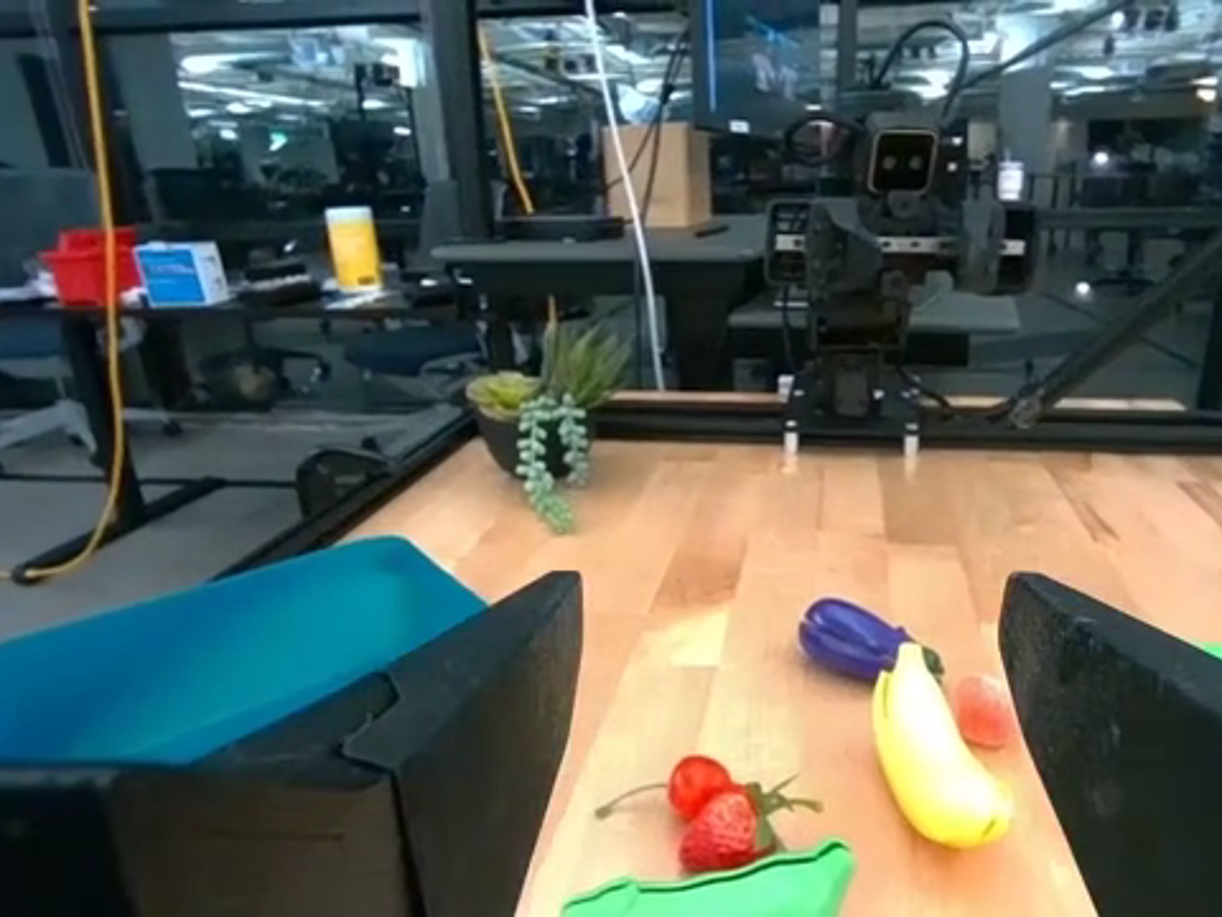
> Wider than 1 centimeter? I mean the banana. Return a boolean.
true
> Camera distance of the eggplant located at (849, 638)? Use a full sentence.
The range from the camera to the eggplant located at (849, 638) is 40.3 centimeters.
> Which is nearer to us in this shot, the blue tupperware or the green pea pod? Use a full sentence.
Of the blue tupperware and the green pea pod, nearest the camera position is the green pea pod.
